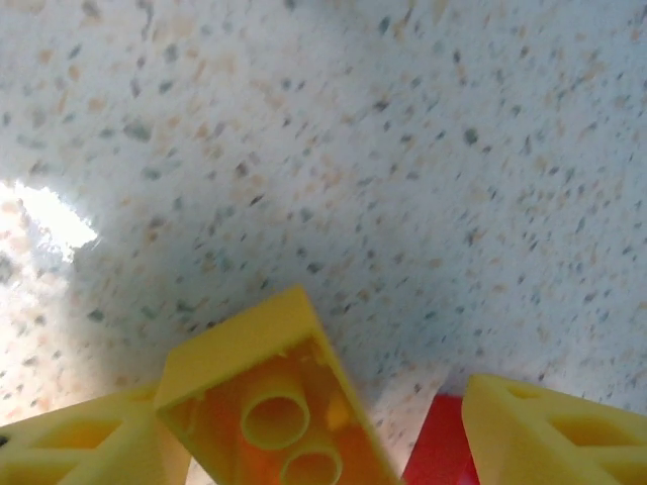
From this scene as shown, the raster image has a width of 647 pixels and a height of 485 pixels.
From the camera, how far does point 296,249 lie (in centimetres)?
8.8

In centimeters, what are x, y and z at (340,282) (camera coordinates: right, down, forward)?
(0.4, 0.8, 9.3)

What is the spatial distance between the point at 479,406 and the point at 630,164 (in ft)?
0.245

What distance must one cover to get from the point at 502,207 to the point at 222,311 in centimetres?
7.1

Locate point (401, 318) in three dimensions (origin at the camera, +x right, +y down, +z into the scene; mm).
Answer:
(19, 18, 100)

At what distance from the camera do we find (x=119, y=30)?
0.069 m

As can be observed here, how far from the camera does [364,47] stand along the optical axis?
0.079m

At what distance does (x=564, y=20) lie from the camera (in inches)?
3.40

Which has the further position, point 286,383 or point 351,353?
point 351,353

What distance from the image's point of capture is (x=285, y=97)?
7.8 centimetres

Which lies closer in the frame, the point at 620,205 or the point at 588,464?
the point at 588,464

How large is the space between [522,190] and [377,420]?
7.2cm

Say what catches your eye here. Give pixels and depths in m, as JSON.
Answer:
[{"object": "tilted yellow brick", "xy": [268, 404], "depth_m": 0.078}]

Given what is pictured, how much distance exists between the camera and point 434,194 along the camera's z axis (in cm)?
9.2

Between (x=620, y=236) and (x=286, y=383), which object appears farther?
(x=620, y=236)

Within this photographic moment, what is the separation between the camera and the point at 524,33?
8.5 cm

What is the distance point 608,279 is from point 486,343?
4.0cm

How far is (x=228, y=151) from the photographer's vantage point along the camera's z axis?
7.9cm
